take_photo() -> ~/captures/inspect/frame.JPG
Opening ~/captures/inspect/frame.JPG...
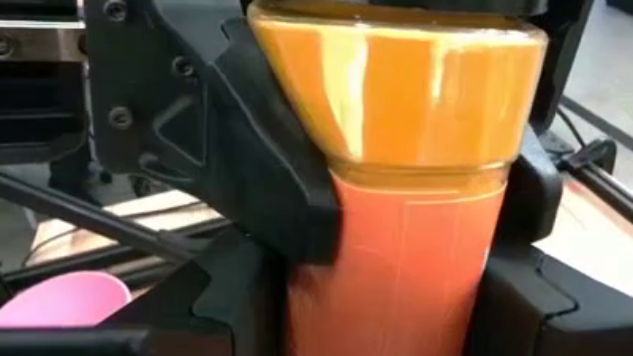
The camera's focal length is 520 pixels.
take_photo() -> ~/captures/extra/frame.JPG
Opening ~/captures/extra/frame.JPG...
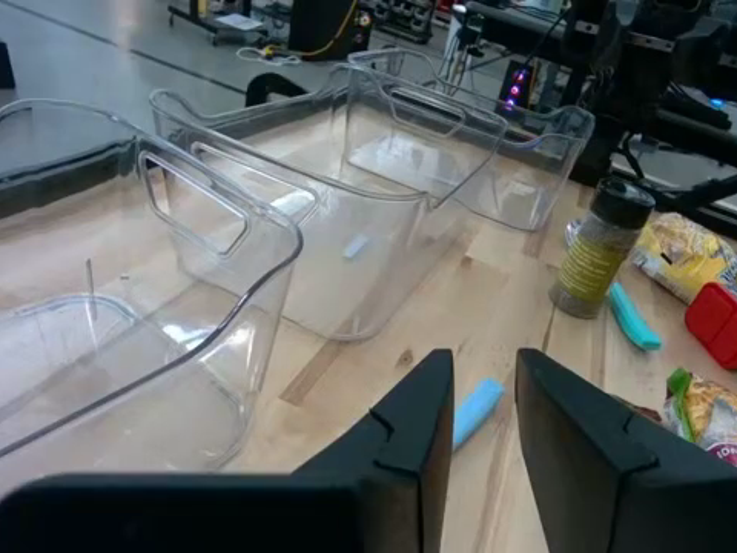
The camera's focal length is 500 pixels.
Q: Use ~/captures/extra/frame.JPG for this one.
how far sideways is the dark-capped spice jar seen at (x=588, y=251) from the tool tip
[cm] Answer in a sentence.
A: Centering the tool tip on the dark-capped spice jar seen at (x=588, y=251) calls for a sideways translation of 10.0 cm to the right.
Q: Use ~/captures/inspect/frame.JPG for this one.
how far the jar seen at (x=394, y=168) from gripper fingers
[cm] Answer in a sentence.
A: Distance from the claw tips to the jar seen at (x=394, y=168) is estimated at 4.6 cm.
